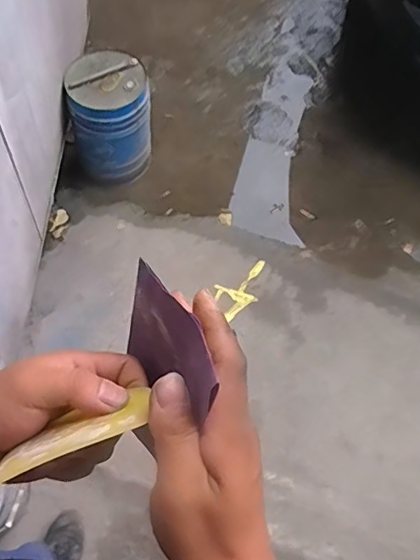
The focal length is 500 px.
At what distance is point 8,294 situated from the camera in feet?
3.744

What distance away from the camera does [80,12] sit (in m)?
1.720

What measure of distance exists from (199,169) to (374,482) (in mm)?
1214

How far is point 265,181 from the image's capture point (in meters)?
1.921

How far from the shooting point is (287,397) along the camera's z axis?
1.417m

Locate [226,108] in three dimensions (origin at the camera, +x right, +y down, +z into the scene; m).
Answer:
(0.052, -0.660, 2.080)

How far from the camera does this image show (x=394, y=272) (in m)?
1.786

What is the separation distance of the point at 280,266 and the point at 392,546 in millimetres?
886

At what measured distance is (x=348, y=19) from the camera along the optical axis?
233.4 centimetres

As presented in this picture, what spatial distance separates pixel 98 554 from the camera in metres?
1.128

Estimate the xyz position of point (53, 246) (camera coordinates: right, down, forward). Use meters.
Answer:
(-0.544, -0.114, 1.695)

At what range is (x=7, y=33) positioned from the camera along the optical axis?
1121mm

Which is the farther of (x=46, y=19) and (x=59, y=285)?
(x=59, y=285)

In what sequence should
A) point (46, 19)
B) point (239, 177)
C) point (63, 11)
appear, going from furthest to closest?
point (239, 177)
point (63, 11)
point (46, 19)

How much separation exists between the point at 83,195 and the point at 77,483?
1.020m

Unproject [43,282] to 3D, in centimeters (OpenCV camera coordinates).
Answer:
(-56.3, 1.1, 163.3)

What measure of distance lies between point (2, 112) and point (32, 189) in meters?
0.305

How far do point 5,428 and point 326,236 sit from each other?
5.493ft

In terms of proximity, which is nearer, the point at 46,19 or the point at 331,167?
the point at 46,19

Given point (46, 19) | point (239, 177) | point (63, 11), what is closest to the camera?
point (46, 19)

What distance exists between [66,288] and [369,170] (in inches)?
47.66

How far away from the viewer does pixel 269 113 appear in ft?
6.871

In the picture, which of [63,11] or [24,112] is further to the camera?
[63,11]
